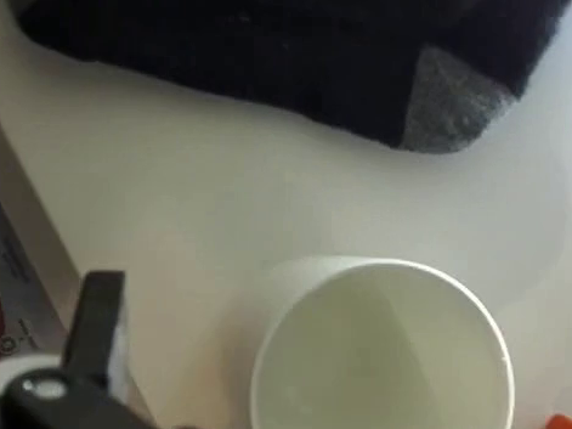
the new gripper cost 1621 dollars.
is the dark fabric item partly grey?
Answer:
yes, it has a grey patch
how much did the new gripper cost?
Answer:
1621 dollars
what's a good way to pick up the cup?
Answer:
grip it gently by the rim or sides so it doesn't tip over.
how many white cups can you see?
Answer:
there's one white cup.
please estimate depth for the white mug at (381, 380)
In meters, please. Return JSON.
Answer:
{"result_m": 0.379}
